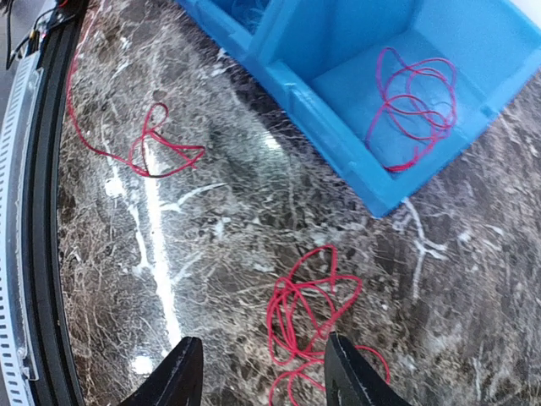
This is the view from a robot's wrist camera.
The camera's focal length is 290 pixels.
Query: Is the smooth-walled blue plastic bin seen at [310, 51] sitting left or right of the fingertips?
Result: right
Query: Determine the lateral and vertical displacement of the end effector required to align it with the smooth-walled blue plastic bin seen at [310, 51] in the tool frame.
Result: right: 3.9 cm, up: 10.9 cm
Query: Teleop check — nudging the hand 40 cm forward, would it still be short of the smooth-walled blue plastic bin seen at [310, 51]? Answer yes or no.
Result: no
